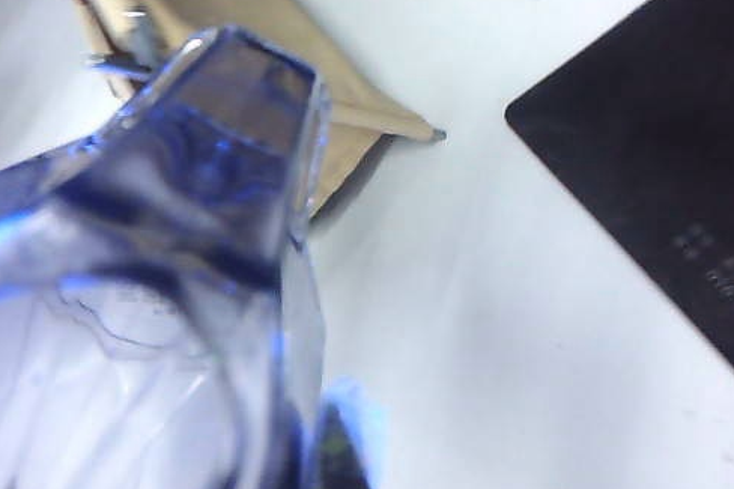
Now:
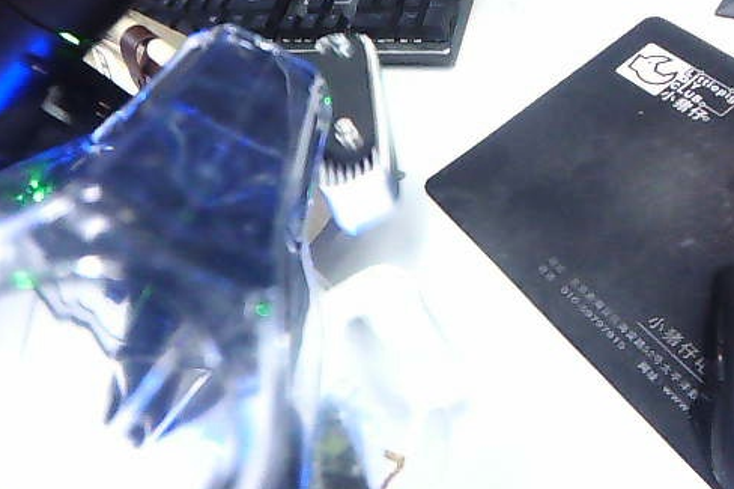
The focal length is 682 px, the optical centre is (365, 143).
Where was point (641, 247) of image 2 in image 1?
out of view
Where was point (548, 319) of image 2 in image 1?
[686, 318]
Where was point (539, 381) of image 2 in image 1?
[671, 409]
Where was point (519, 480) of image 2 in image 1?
out of view
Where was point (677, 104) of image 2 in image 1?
out of view
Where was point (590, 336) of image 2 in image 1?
out of view
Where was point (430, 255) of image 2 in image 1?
[513, 213]
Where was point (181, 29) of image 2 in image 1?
out of view
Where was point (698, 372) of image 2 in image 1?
out of view
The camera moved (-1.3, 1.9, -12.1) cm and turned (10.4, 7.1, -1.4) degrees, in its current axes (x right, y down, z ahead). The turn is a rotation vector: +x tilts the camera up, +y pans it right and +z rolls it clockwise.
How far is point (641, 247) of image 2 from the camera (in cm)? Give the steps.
Match in image 1: out of view, so can't triangulate
Estimated depth: about 38.7 cm
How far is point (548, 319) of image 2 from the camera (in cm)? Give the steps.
Match in image 1: (686, 318)
Lens distortion: small
Corrected for the turn = (686, 318) rotated by (-10.4, -7.1, 1.4) degrees = (599, 452)
Shift in y = 452 - 319 = 133 px
Pixels from centre = 452 - 143 = 309 px
Depth = (focal length * move down - pixels from centre * move ahead) / shift = (682 * 1.9 - 309 * (-12.1)) / 133 = (1295.8 - (-3738.9)) / 133 = 5034.7 / 133 = 37.9 cm
